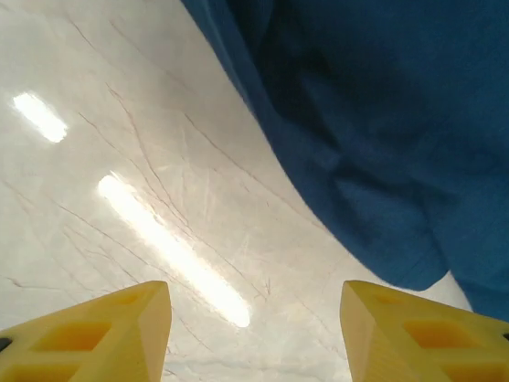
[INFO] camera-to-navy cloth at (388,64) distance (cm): 12.3
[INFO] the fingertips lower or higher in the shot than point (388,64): lower
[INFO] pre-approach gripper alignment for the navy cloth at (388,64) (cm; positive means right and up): 4.6, 4.9
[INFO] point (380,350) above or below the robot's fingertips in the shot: below
